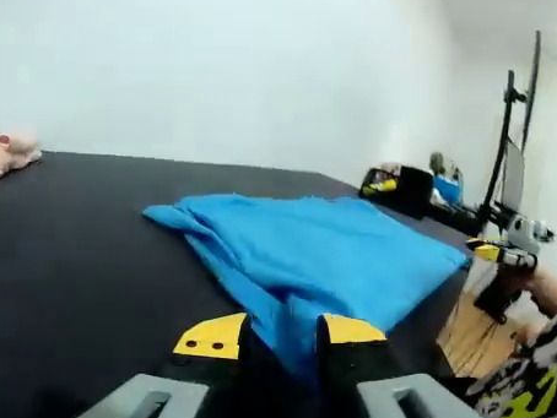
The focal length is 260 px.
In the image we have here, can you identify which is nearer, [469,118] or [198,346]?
[198,346]

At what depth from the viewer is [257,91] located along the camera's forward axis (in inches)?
28.89

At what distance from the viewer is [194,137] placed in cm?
67.2

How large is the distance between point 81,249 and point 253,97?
0.675 m

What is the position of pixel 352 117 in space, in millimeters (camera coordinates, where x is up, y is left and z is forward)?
(409, -332, 1075)

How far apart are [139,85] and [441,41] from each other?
2.243m

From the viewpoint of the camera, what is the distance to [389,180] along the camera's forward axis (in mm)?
794

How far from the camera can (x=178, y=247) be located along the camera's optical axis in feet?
0.807

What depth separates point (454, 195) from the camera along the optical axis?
1501 mm

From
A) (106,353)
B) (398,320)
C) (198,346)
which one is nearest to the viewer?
(198,346)

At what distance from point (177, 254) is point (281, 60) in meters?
0.732

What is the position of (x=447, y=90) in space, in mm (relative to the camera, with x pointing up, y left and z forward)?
(1089, -1570, 1846)

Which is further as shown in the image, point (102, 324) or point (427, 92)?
point (427, 92)

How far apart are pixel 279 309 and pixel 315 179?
74.6cm

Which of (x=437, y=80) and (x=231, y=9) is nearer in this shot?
(x=231, y=9)

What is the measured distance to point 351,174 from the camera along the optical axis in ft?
4.031

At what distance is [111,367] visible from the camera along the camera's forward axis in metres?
0.097

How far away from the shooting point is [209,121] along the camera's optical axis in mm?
679

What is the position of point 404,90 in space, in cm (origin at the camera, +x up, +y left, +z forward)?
(71.0, -75.9, 131.2)

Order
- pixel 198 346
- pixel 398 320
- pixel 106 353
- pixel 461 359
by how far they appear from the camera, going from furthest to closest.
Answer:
pixel 461 359, pixel 398 320, pixel 106 353, pixel 198 346

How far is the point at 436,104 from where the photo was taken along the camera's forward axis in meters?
1.744

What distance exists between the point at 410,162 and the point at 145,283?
190.8 cm

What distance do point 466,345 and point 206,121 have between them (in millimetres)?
2044
